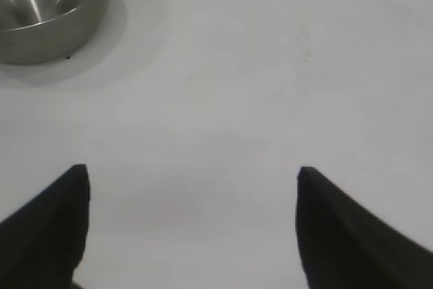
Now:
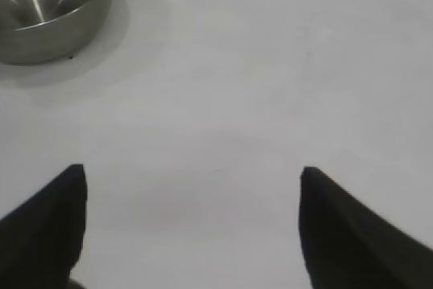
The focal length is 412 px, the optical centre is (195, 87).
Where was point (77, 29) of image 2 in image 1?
[75, 29]
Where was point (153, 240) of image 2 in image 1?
[150, 240]
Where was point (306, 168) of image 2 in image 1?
[302, 168]
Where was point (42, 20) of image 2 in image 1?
[39, 20]
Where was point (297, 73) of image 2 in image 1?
[294, 73]
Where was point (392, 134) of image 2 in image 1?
[388, 134]
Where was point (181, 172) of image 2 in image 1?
[178, 171]
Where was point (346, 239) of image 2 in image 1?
on the gripper
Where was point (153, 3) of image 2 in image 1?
[151, 3]
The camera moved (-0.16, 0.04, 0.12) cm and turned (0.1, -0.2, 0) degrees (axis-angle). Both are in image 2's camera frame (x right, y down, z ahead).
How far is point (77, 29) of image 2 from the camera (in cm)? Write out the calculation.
In image 1: (75, 29)
Lens distortion: small
With the camera's turn undone = (75, 29) rotated by (-0.1, 0.2, 0) degrees = (77, 30)
Parallax in y = 30 - 29 = 1 px, too small to triangulate
Depth by eye ~ 40.6 cm
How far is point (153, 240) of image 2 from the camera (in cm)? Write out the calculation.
In image 1: (150, 240)
Lens distortion: small
With the camera's turn undone = (150, 240) rotated by (-0.1, 0.2, 0) degrees = (151, 241)
Parallax in x = 151 - 153 = -2 px, too small to triangulate
Depth by eye ~ 31.9 cm
